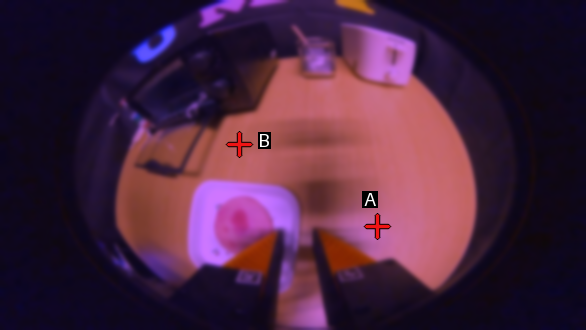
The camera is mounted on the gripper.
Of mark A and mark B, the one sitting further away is mark B.
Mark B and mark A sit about 23.2 centimetres from each other.
